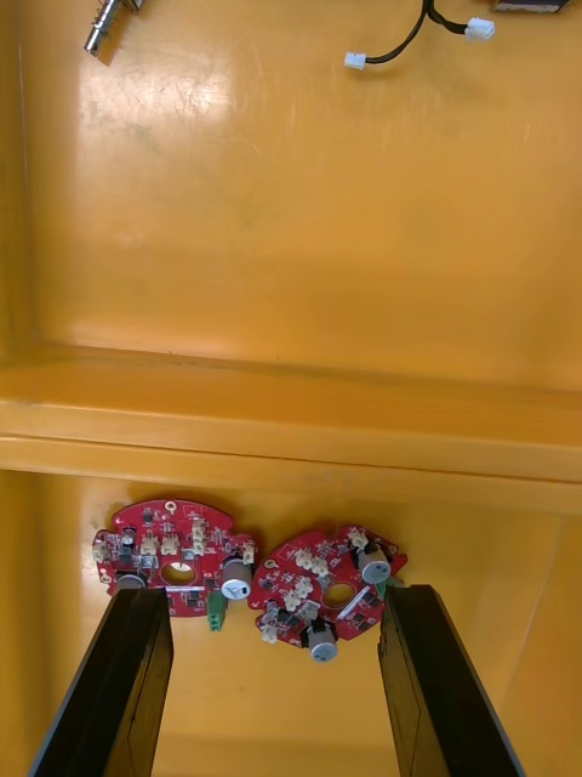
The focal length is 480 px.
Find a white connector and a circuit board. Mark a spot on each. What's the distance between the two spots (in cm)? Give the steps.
White connector: pixel (475, 28), depth ≈ 19.3 cm
Circuit board: pixel (188, 551), depth ≈ 26.0 cm
Gap across the image ≈ 27.1 cm
Depth gap = 26.0 - 19.3 = 6.7 cm
Straight-line distance = √(gap across the image² + depth gap²) = √(27.1² + 6.7²) = 27.9 cm
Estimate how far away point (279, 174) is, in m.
0.217
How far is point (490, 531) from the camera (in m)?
0.273
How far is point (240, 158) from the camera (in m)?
0.215
